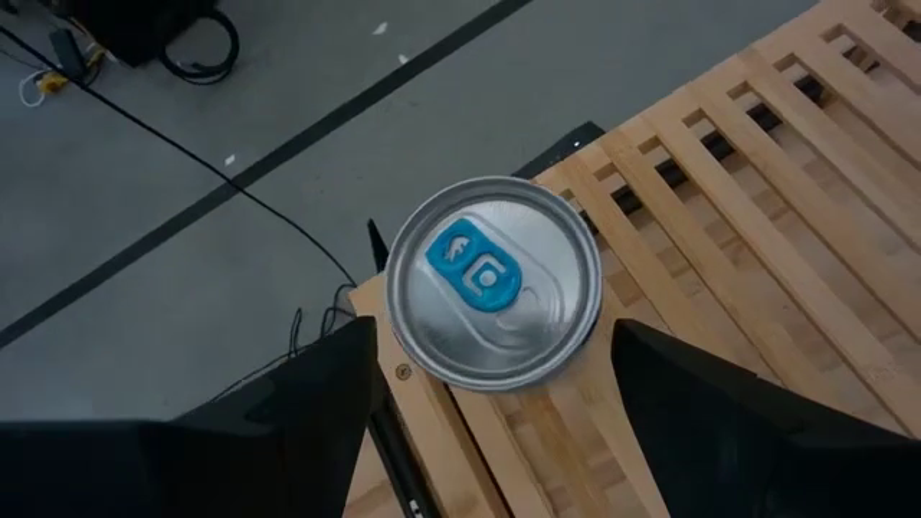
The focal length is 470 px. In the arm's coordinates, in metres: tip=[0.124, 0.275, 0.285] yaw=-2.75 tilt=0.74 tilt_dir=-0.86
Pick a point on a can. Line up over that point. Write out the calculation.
Can: pixel (495, 281)
Where the gripper would land: (506, 344)
Gap right in the image ≈ 0.000 m
Gap up in the image ≈ 0.013 m
Image right, in the arm's axes = (cos(yaw), sin(yaw)) = (cos(-2.75), sin(-2.75)) = (-0.924, -0.382)
Image up, in the arm's axes = (-sin(yaw), cos(yaw)) = (0.382, -0.924)
Move = gap right × image right + gap up × image up = 0.000 × (-0.924, -0.382) + 0.013 × (0.382, -0.924) = (0.005, -0.012) m
New position = tip + move = (0.124, 0.275) + (0.005, -0.012) = (0.129, 0.263) m
Length of the move = √(0.005² + (-0.012)²) = 0.013 m
Lined up before moving (within 0.02 m)? 0.013 < 0.02, so yes
